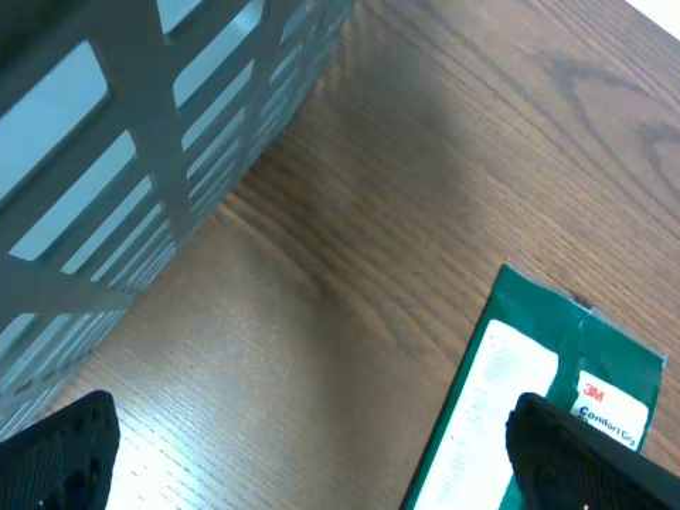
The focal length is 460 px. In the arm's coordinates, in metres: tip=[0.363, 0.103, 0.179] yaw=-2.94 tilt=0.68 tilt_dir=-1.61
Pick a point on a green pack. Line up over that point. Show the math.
Green pack: pixel (547, 349)
Going straight down, the gripper lands at: (247, 373)
Error right in the picture ≈ 0.197 m
Error up in the picture ≈ 0.016 m
Picture right, in the arm's axes = (cos(yaw), sin(yaw)) = (cos(-2.94), sin(-2.94)) = (-0.980, -0.200)
Picture up, in the arm's axes = (-sin(yaw), cos(yaw)) = (0.200, -0.980)
Move = error right × picture right + error up × picture up = 0.197 × (-0.980, -0.200) + 0.016 × (0.200, -0.980) = (-0.190, -0.055) m
Goal = tip + move = (0.363, 0.103) + (-0.190, -0.055) = (0.173, 0.048) m
Distance to move = √((-0.190)² + (-0.055)²) = 0.198 m
Lined up before the move (within 0.02 m)? 0.198 ≥ 0.02, so no
